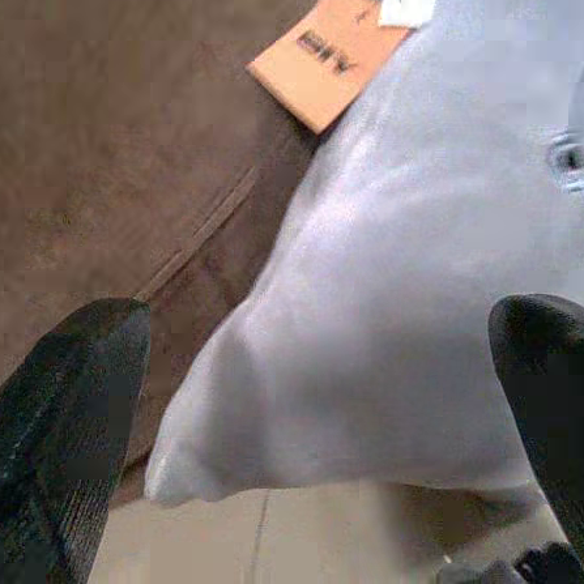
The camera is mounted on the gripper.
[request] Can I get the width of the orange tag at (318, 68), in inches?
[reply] About 2 inches across.
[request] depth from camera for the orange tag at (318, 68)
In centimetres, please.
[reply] About 19 centimetres from the camera.
